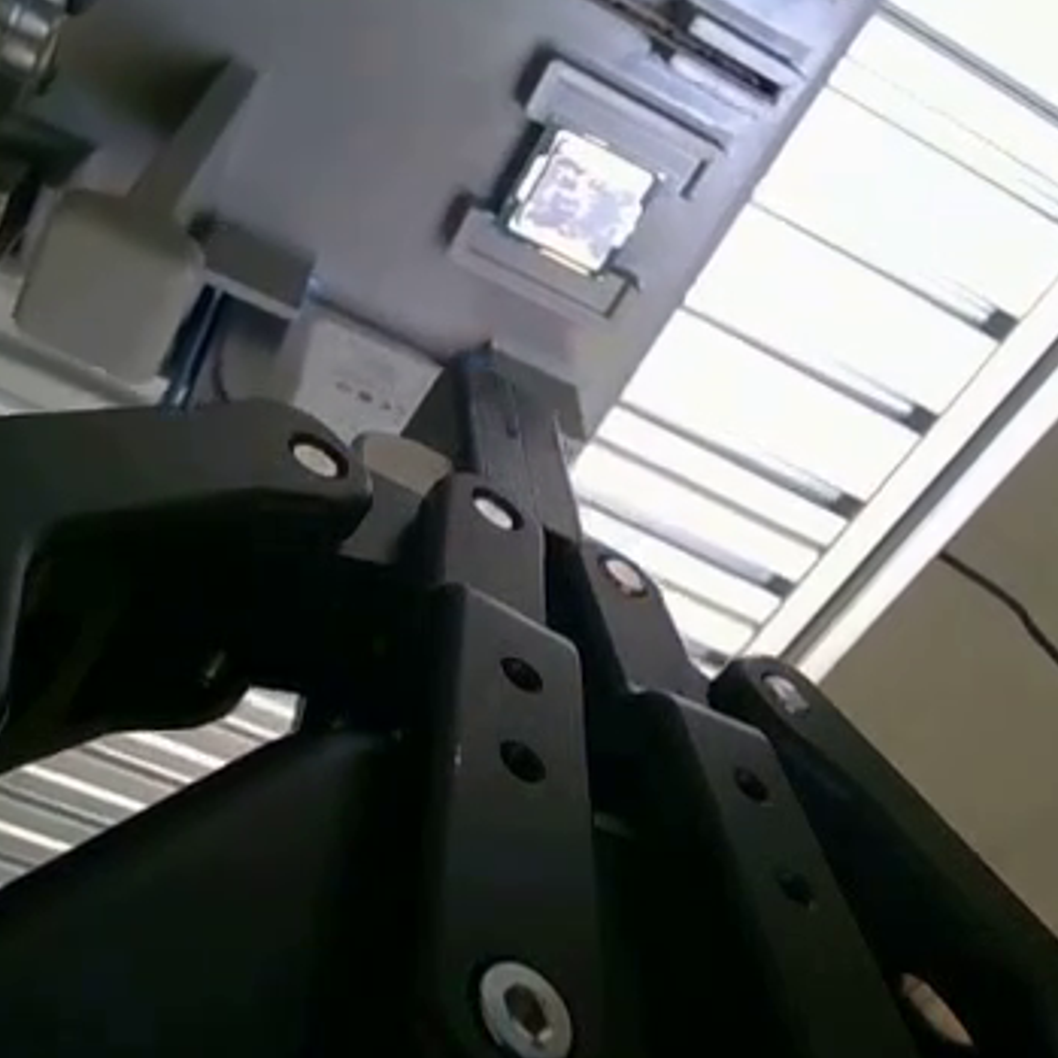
**Depth of the square silver processor near [577, 204] from the viewer?**
34 centimeters

**Looking at the square silver processor near [577, 204], how wide is it?**
4 centimeters

